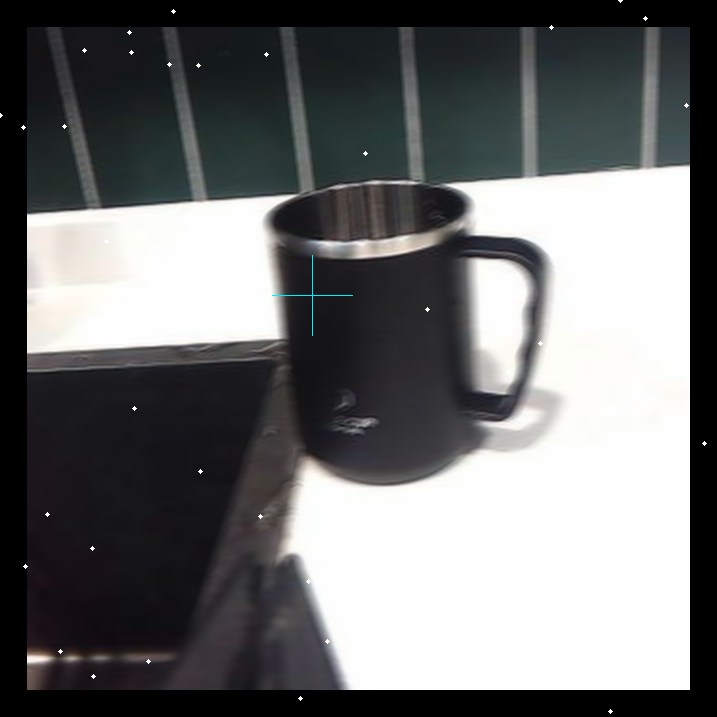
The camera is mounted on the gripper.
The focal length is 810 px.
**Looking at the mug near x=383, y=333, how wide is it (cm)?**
approx. 10.7 cm

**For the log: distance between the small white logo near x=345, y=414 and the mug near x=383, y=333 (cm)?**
approx. 3.9 cm

